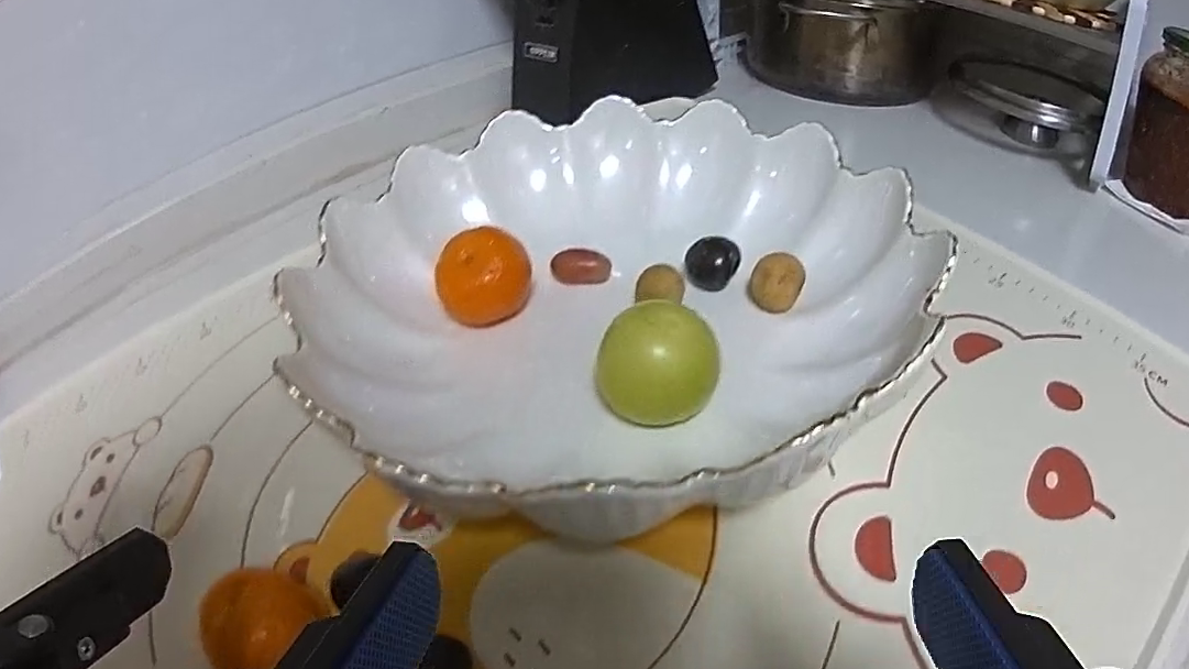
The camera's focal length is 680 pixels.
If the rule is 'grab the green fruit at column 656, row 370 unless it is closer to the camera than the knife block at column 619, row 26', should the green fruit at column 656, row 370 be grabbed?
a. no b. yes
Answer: a
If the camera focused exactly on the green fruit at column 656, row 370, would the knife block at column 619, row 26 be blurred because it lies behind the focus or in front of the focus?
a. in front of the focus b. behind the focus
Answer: b
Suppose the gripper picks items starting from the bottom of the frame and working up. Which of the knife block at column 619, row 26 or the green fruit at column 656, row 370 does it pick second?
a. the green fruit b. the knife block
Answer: b
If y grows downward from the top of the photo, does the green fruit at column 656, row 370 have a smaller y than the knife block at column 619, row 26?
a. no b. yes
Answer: a
